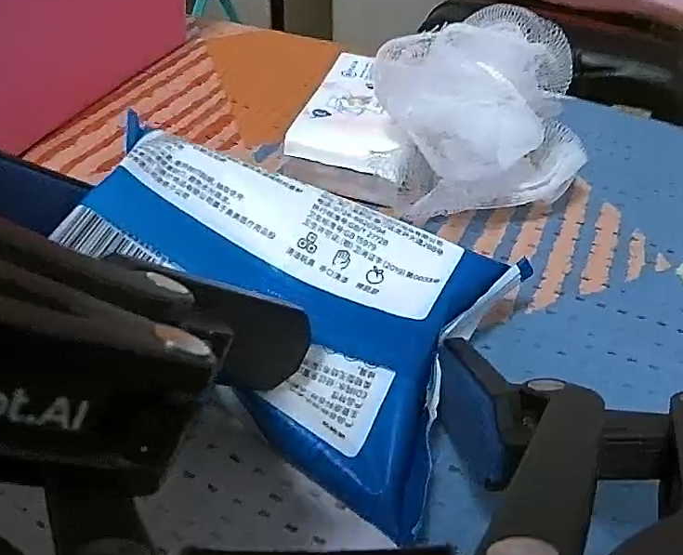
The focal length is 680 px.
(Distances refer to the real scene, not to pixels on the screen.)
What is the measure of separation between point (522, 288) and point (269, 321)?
10.1 cm

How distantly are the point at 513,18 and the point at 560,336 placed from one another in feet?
0.403

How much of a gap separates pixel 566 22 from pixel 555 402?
0.776m

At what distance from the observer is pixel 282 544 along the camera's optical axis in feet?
0.458

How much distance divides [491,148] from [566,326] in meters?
0.058

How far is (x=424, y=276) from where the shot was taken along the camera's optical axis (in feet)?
0.496

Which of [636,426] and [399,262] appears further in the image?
[399,262]

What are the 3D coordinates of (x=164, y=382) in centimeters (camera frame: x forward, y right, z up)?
(8.4, -2.2, -1.3)

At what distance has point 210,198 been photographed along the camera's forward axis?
16.5cm

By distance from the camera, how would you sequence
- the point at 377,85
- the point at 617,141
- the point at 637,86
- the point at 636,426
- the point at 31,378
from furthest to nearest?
the point at 637,86 → the point at 617,141 → the point at 377,85 → the point at 636,426 → the point at 31,378

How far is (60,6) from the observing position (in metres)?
0.251

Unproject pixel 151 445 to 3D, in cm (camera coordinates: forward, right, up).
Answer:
(8.5, -2.4, -2.2)

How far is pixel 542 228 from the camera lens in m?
0.229

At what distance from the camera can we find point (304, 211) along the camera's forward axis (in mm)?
157

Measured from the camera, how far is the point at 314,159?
0.231 meters

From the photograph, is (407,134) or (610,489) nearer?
(610,489)

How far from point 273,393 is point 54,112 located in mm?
190

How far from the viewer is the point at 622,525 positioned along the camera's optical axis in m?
0.140

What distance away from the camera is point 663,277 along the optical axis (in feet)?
0.689

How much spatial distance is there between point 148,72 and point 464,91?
0.593 feet

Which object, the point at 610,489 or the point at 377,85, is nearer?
the point at 610,489

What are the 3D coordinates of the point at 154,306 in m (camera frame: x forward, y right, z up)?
(0.099, -0.027, -0.005)

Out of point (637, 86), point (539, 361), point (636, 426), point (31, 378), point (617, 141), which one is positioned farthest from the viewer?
point (637, 86)
